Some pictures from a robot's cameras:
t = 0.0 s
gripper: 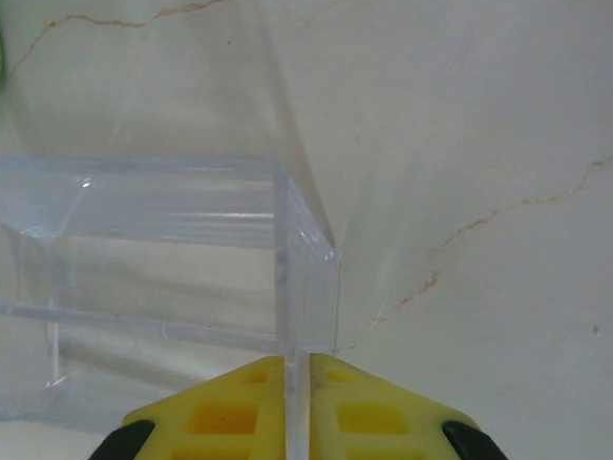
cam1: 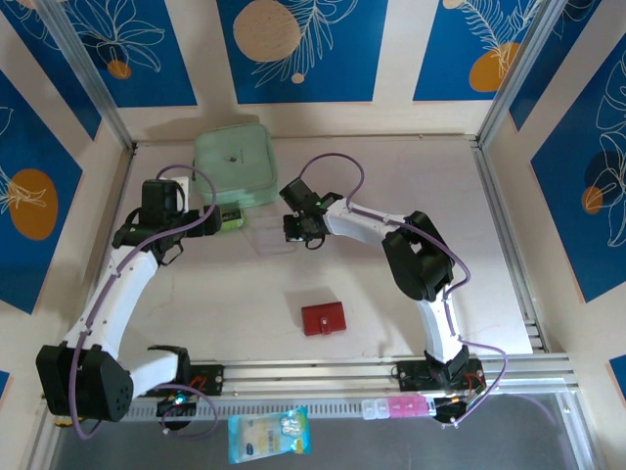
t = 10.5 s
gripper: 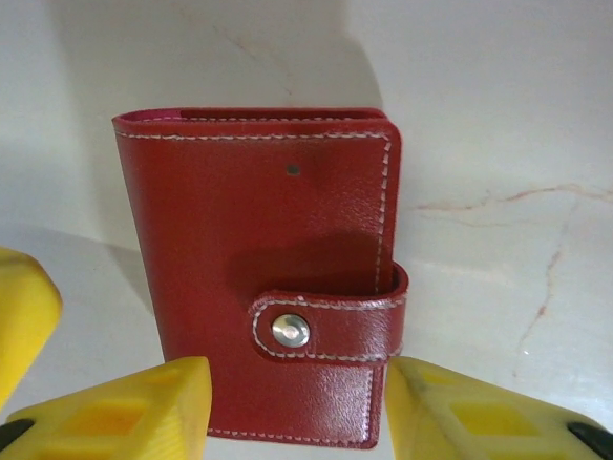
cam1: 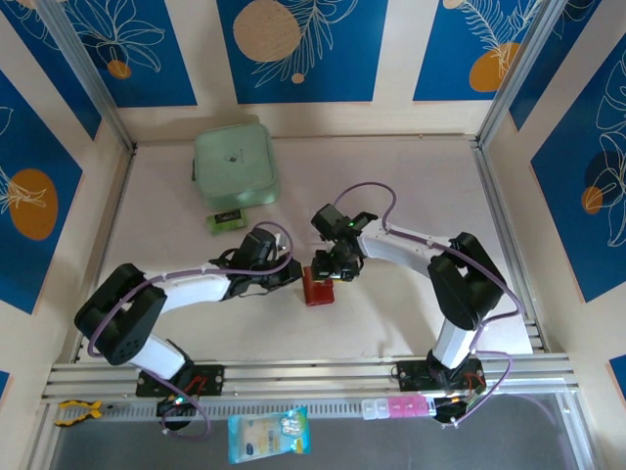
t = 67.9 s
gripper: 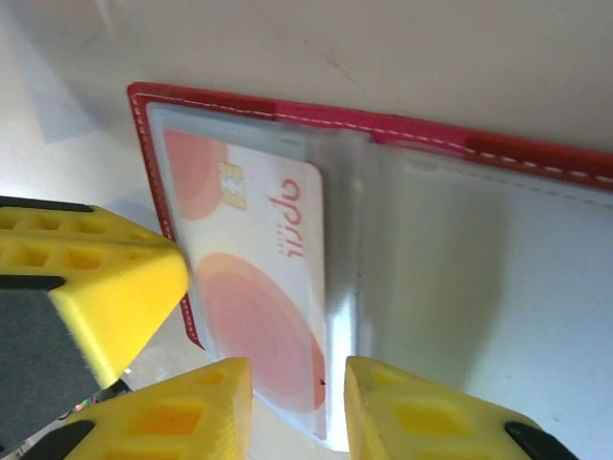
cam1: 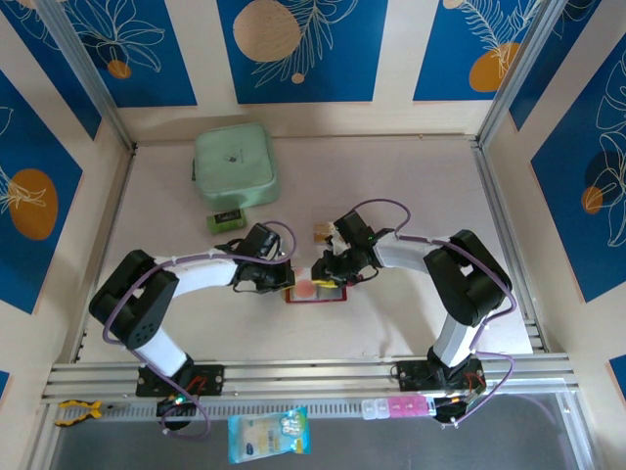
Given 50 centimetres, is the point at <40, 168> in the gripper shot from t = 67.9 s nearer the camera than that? yes
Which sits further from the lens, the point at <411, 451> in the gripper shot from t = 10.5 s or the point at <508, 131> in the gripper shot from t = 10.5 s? the point at <508, 131> in the gripper shot from t = 10.5 s
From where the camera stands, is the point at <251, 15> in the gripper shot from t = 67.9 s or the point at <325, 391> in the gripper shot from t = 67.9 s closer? the point at <251, 15> in the gripper shot from t = 67.9 s
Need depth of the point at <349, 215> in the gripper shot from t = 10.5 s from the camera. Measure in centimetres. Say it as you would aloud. ten centimetres
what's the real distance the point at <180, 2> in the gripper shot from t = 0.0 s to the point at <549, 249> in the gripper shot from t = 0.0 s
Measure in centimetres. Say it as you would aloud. thirteen centimetres
